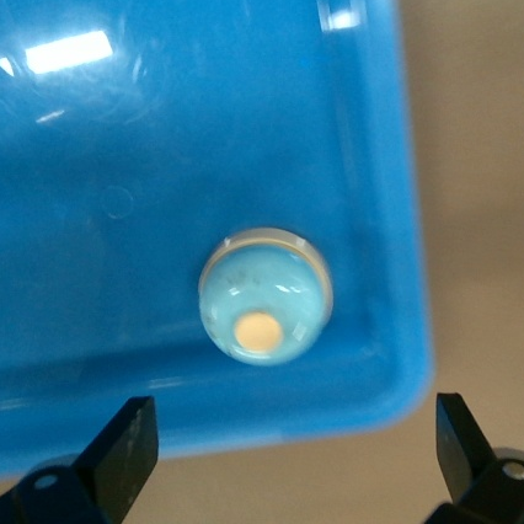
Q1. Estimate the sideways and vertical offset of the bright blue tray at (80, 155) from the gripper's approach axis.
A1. It's 10.6 centimetres to the left and 8.8 centimetres up in the gripper's frame.

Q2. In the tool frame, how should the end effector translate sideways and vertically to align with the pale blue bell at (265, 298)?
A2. To center the pale blue bell at (265, 298) on the tool axis, the gripper moves 1.6 centimetres to the left and 2.4 centimetres up.

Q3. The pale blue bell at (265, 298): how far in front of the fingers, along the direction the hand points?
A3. 5.2 centimetres ahead.

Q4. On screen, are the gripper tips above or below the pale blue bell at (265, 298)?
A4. In the image, the gripper tips are below the pale blue bell at (265, 298).

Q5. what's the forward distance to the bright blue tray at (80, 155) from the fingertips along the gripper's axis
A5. Close to 7.3 centimetres.

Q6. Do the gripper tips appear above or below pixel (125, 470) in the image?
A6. The gripper tips appear above pixel (125, 470) in the image.

